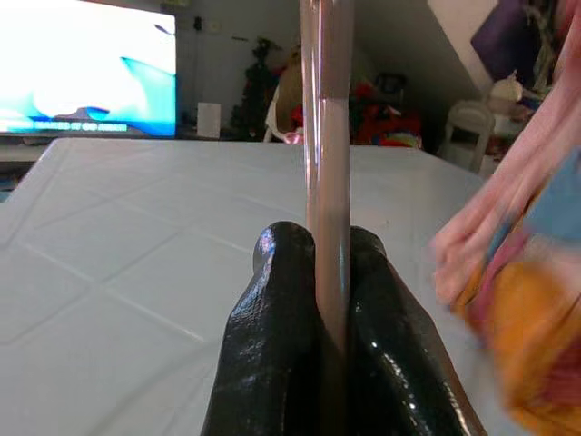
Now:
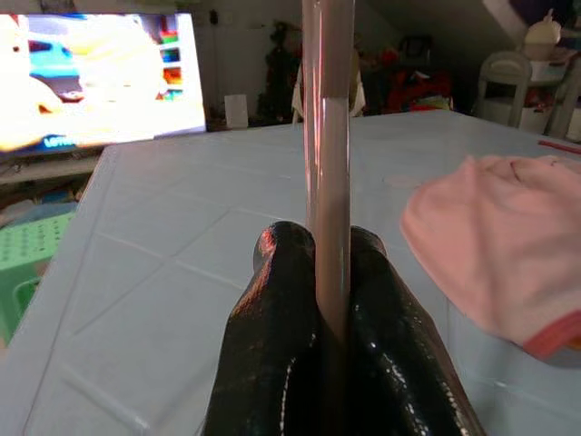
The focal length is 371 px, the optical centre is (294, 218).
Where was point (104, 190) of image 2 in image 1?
[41, 187]
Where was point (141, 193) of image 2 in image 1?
[83, 196]
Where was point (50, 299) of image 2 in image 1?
out of view
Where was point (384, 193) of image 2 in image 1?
hidden
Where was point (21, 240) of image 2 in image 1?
out of view
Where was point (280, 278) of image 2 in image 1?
on the gripper
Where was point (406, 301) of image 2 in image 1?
on the gripper
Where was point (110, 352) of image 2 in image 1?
out of view
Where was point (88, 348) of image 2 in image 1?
out of view
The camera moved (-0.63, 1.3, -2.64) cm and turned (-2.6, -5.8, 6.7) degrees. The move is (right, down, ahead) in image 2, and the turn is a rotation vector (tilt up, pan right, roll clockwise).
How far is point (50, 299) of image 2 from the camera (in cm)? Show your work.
In image 1: out of view, so can't triangulate
Estimated depth ≈ 28.5 cm
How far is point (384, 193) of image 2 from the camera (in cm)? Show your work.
In image 1: hidden, so can't triangulate
Estimated depth ≈ 46.0 cm
